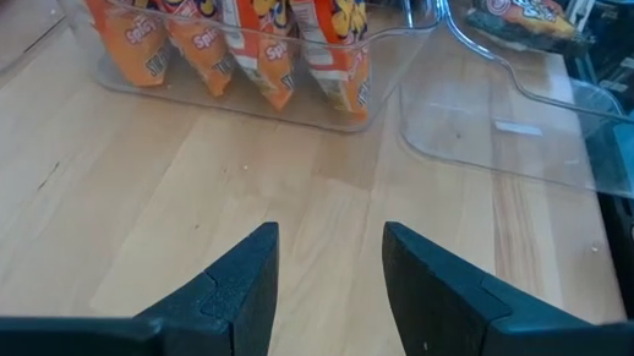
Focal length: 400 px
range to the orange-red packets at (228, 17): 9.6 in
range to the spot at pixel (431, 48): 16.5 in
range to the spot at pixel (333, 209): 11.0 in
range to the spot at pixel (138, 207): 9.7 in
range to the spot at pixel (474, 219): 11.9 in
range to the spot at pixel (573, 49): 16.5 in
